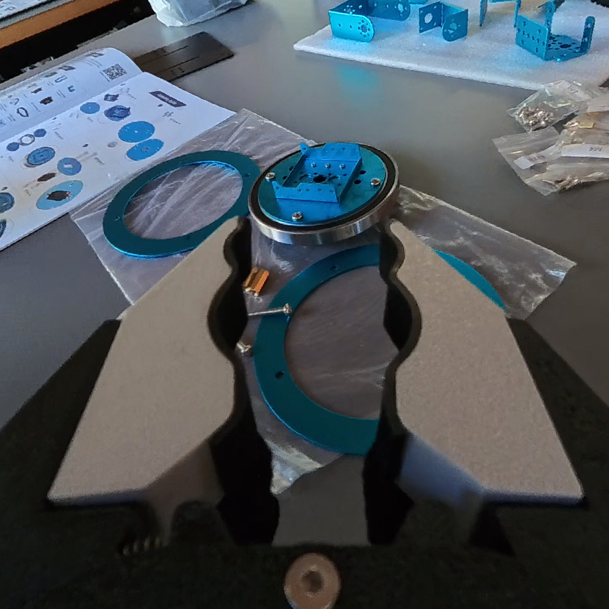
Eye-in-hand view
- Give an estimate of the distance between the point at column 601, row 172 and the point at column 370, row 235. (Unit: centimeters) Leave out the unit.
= 12.8
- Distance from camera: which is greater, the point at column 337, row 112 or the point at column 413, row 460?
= point at column 337, row 112
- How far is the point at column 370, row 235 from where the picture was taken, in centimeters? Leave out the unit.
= 26.5
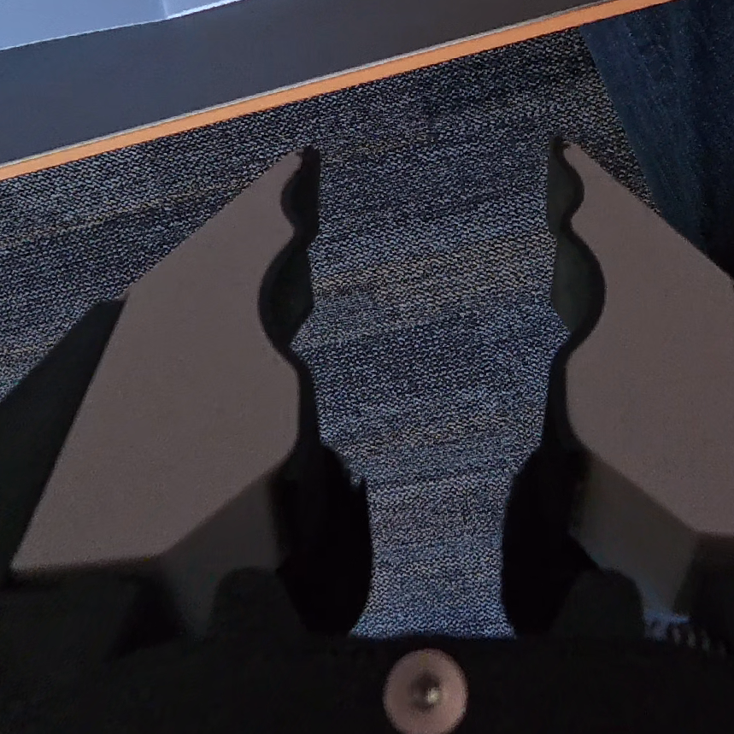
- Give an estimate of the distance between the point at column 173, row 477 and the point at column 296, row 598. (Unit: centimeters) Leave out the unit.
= 57.5
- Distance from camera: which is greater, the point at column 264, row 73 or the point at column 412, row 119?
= point at column 412, row 119
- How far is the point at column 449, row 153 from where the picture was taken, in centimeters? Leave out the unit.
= 89.3
